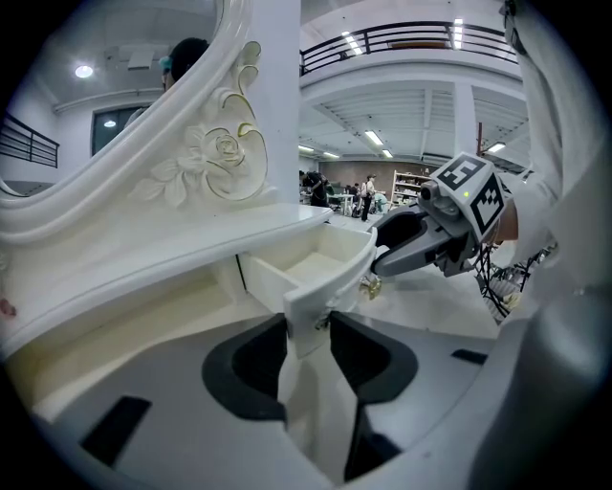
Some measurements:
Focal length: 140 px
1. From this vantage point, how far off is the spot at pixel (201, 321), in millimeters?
137 mm
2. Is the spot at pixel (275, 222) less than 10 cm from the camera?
no
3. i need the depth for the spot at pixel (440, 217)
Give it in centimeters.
13.5 cm
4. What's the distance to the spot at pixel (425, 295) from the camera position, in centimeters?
17.7 cm
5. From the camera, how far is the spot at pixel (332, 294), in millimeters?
96 mm
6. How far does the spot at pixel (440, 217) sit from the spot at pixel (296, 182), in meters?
0.332 m
